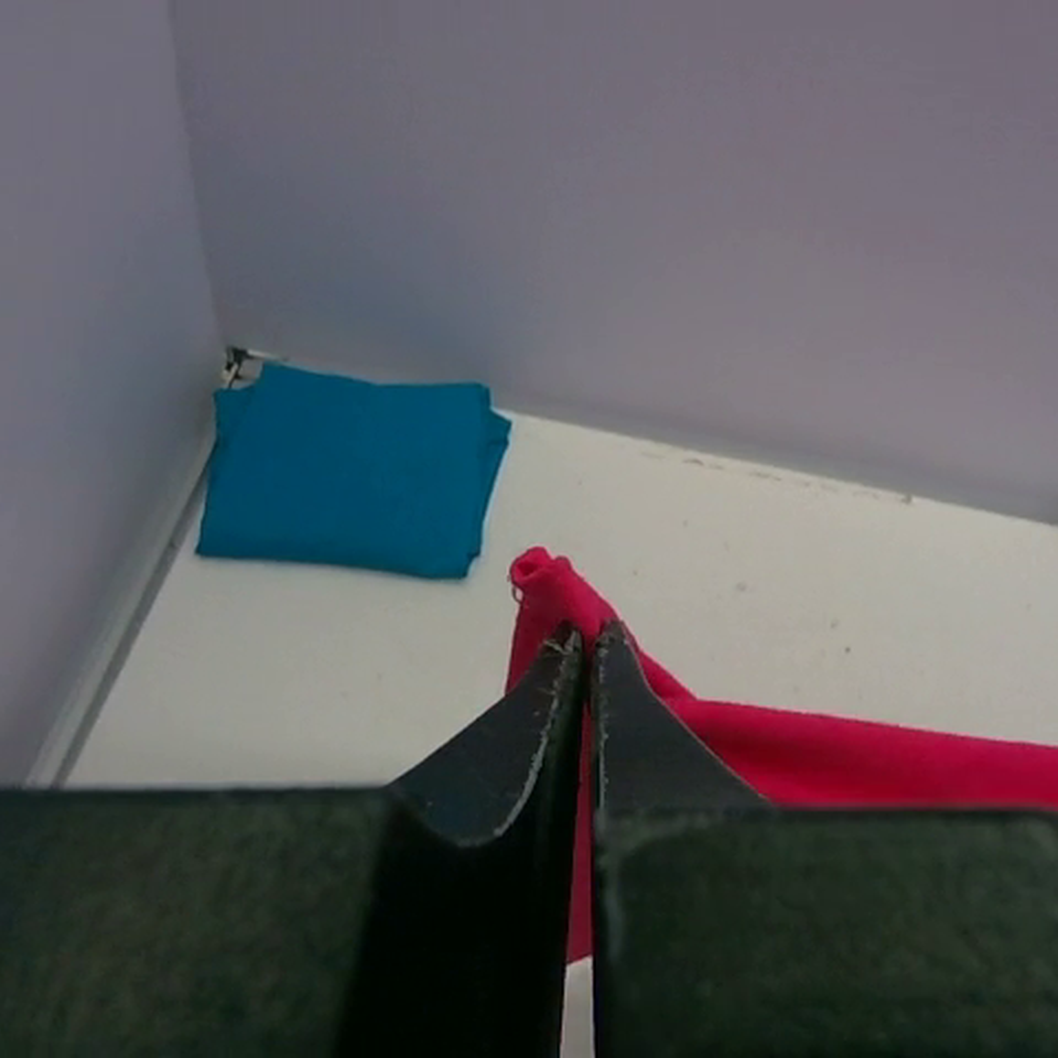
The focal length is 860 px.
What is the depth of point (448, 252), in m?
0.73
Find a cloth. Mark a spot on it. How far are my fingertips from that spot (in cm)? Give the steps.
Where the fingertips would meet: at (583, 678), depth ≈ 14.8 cm
Cloth: at (336, 472), depth ≈ 72.7 cm
Ahead = object depth - fingertip depth = 72.7 - 14.8 = 57.9 cm
Right of the fingertips ≈ -24.2 cm
Down from the fingertips ≈ -7.8 cm
Distance = √(ahead² + right² + down²) = √(57.9² + (-24.2)² + (-7.8)²) = 63.2 cm
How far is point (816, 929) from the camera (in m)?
0.03
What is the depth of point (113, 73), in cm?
55.0
